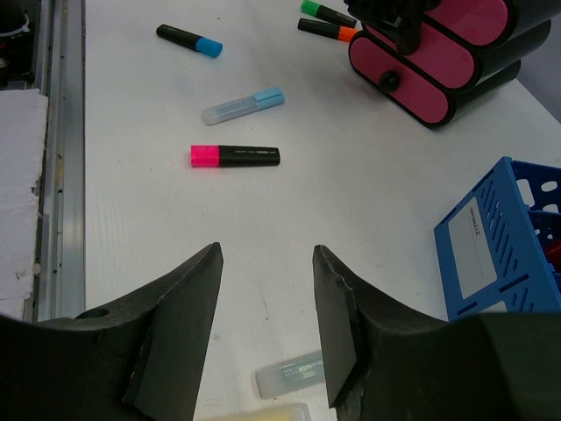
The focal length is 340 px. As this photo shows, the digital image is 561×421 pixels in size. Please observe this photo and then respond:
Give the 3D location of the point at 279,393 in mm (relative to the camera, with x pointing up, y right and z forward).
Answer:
(-148, -1, 284)

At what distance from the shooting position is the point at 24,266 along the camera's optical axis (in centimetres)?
30.9

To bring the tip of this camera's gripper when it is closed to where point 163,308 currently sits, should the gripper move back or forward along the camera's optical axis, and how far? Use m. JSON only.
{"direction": "back", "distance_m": 0.068}

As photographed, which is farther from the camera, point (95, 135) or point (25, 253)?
point (95, 135)

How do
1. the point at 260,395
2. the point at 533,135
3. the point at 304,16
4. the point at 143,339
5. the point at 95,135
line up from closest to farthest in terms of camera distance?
the point at 143,339
the point at 260,395
the point at 95,135
the point at 533,135
the point at 304,16

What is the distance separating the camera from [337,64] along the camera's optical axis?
1.812ft

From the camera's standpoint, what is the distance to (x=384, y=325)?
6.6 cm

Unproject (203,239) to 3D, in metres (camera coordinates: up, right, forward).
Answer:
(-0.025, -0.079, 0.353)

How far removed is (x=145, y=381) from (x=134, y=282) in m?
0.28

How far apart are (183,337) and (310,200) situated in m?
0.32

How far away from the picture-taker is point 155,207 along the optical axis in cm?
36.6

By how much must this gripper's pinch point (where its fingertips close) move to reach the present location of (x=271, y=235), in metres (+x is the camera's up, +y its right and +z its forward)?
(-0.004, -0.004, 0.217)

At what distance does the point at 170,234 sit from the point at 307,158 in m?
0.19

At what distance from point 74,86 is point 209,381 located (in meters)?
0.42

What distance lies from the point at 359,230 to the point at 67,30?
534mm

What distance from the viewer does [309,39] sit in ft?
1.91

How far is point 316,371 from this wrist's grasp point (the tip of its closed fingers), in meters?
0.19

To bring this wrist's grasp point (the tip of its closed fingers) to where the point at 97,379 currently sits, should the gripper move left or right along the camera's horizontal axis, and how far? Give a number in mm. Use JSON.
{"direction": "left", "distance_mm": 24}

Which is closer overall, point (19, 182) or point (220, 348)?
point (220, 348)

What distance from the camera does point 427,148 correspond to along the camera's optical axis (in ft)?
1.55

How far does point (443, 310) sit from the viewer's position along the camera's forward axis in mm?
346

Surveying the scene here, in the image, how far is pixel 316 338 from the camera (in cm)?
31.4

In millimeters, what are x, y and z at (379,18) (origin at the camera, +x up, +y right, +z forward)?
(214, 107, 370)

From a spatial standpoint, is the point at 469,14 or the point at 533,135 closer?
the point at 469,14

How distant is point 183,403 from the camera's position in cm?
9.6

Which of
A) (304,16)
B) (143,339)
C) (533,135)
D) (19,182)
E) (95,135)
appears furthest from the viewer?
(304,16)

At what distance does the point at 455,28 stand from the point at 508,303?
31.4 cm
